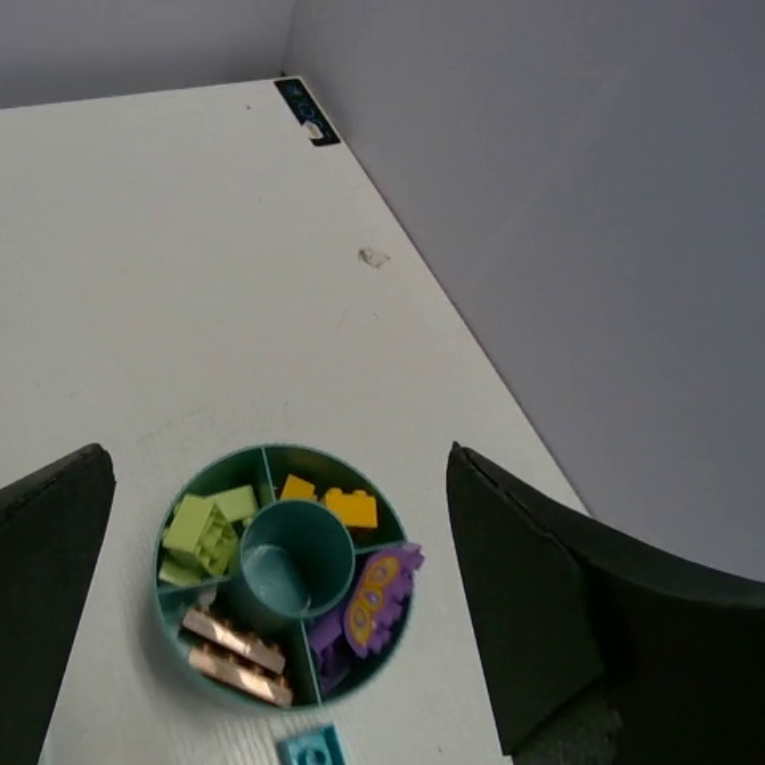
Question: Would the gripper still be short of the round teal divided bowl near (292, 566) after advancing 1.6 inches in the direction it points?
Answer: yes

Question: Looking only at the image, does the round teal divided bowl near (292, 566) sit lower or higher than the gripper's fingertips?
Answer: lower

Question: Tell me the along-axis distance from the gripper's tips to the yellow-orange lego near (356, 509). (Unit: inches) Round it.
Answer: 4

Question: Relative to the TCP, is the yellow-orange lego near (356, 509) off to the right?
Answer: yes

